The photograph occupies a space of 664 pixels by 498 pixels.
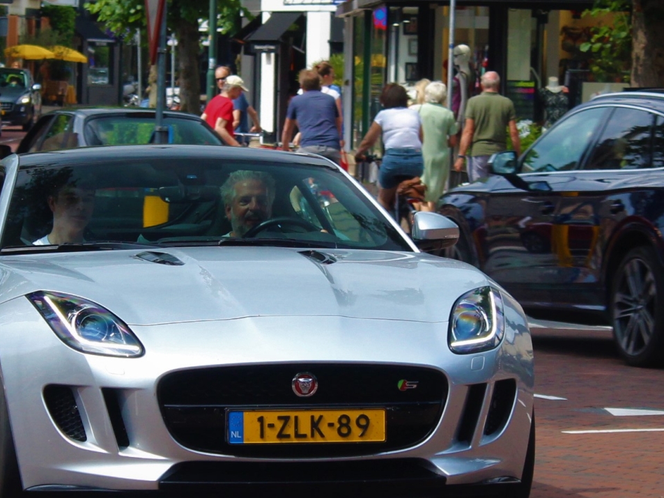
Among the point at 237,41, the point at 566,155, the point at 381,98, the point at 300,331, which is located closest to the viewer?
the point at 300,331

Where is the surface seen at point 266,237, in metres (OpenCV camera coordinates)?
(-0.25, -0.04, 8.42)

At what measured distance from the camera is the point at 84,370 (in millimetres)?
7279

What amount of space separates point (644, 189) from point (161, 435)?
300 inches

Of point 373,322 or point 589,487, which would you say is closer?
point 373,322

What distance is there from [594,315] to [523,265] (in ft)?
3.06

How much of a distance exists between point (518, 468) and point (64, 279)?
1.70m

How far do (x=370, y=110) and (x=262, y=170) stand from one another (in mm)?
36016

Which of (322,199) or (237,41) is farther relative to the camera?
(237,41)

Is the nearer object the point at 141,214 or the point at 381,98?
the point at 141,214

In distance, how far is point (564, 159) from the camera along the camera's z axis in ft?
51.2

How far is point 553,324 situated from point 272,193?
10359mm

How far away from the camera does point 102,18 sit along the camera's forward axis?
54978 millimetres

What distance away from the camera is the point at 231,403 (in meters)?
7.23

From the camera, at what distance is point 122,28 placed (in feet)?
178

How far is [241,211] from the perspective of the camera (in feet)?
27.9

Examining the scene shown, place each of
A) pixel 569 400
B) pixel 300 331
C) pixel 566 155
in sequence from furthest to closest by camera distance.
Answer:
1. pixel 566 155
2. pixel 569 400
3. pixel 300 331

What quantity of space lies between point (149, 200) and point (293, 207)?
0.55 m

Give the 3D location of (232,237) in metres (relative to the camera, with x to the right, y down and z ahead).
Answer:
(-0.37, -0.04, 8.37)

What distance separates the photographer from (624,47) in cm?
3367

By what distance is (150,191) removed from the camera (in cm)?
857

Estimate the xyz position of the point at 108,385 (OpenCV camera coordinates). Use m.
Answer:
(-0.72, 0.44, 7.24)

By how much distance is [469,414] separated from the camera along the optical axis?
753cm
